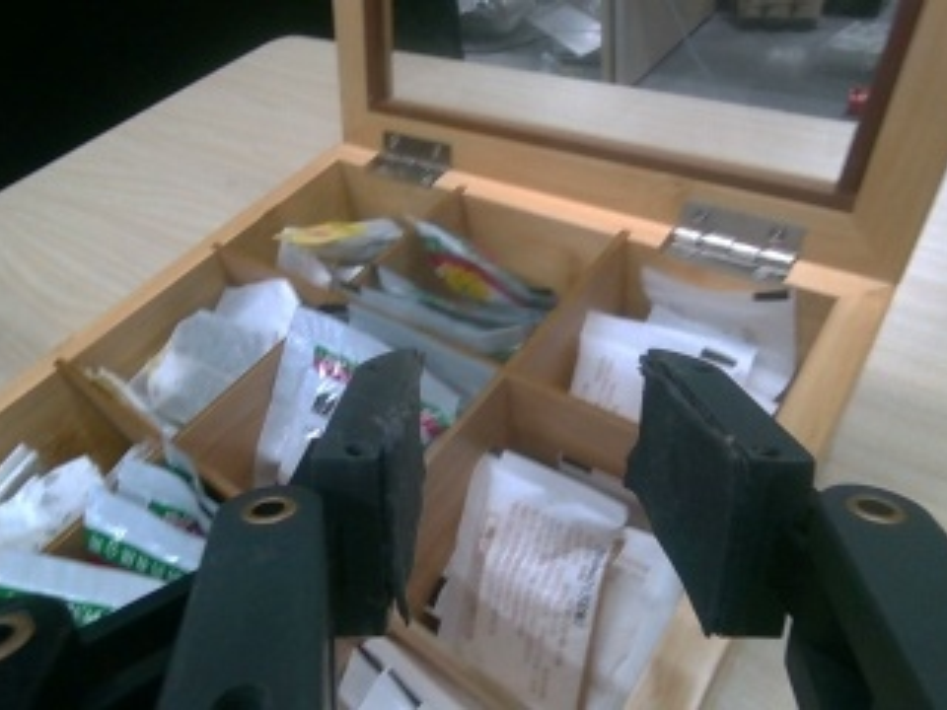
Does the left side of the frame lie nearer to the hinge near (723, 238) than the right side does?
no
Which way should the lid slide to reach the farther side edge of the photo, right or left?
left
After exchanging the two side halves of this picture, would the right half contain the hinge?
no
